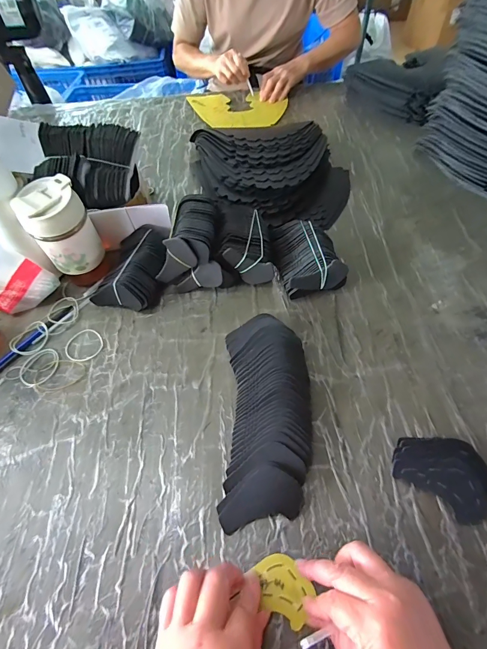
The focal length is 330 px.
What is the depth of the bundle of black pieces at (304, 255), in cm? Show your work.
Edges: (296, 220), (320, 291)
True span ≈ 12.0 cm
Span in the image = sqrt((320 - 296)^2 + (291 - 220)^2) = 75 px
Depth = focal length * true span / span in the image = 330 * 12.0 / 75 = 52.8 cm
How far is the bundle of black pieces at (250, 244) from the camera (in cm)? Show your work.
Edges: (237, 205), (251, 285)
True span ≈ 13.4 cm
Span in the image = sqrt((251 - 237)^2 + (285 - 205)^2) = 81 px
Depth = focal length * true span / span in the image = 330 * 13.4 / 81 = 54.6 cm
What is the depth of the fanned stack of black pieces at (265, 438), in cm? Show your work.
Edges: (272, 315), (262, 519)
True span ≈ 24.4 cm
Span in the image = sqrt((272 - 262)^2 + (519 - 315)^2) = 204 px
Depth = focal length * true span / span in the image = 330 * 24.4 / 204 = 39.5 cm
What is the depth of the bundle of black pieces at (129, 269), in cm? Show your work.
Edges: (155, 227), (109, 307)
True span ≈ 14.8 cm
Span in the image = sqrt((155 - 109)^2 + (307 - 227)^2) = 92 px
Depth = focal length * true span / span in the image = 330 * 14.8 / 92 = 53.1 cm
